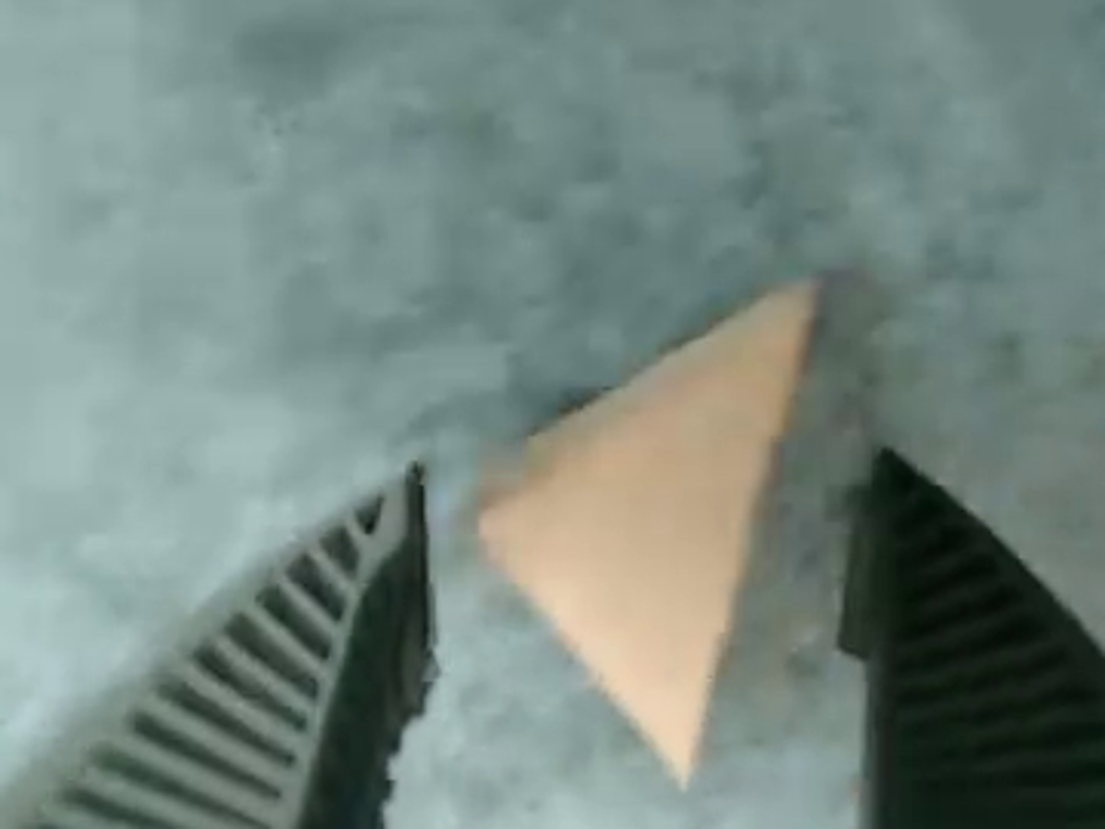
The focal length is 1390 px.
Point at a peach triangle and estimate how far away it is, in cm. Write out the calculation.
Position in the image: (655, 526)
Opposite edges: (514, 470), (748, 532)
Span in pixels = √((748 − 514)² + (532 − 470)²) = 242 px
Physical span ≈ 2.2 cm
Depth = focal length × physical span / span in pixels = 1390 × 2.2 / 242 = 12.6 cm
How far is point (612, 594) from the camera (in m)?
0.125
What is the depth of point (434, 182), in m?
0.118
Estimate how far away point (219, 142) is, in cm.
12.0
